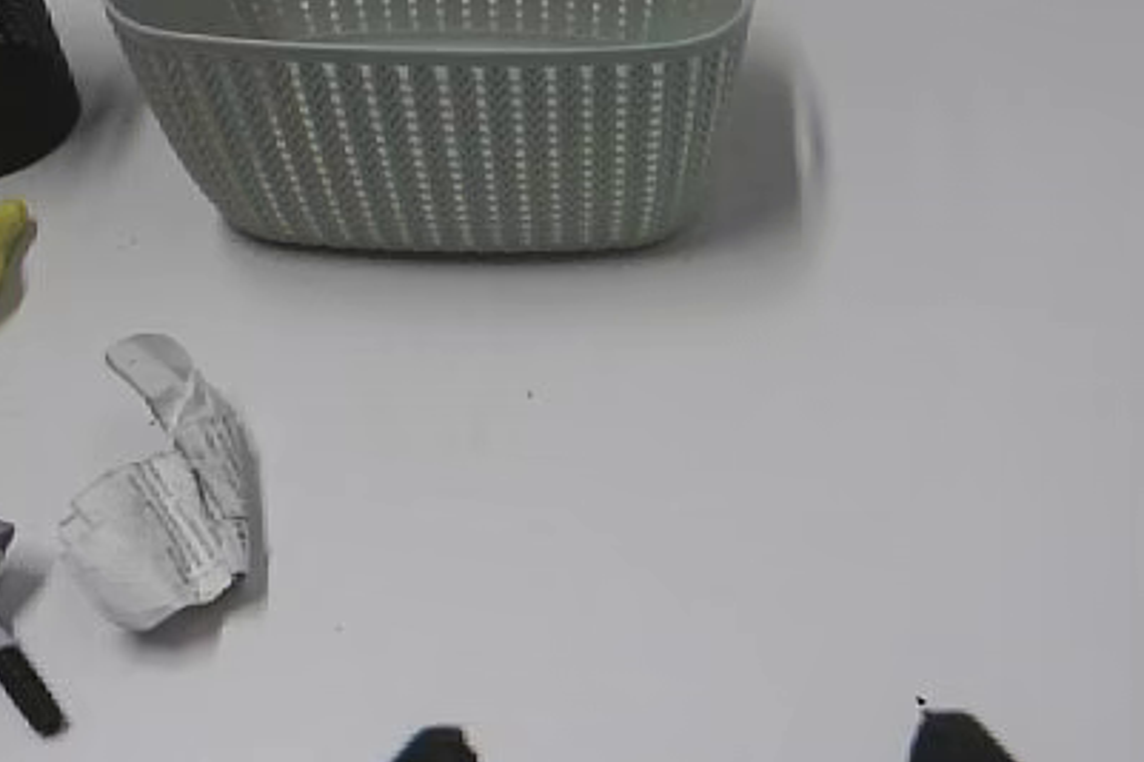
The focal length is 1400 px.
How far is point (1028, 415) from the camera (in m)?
0.449
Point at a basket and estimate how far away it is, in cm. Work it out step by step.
Location: (378, 75)
Opposite edges: (138, 78), (734, 78)
Apparent size = 734 - 138 = 596 px
Real size ≈ 18.3 cm
Depth = focal length · real size / apparent size = 1400 · 18.3 / 596 = 43.0 cm
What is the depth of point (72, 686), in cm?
37.8
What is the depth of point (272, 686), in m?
0.379
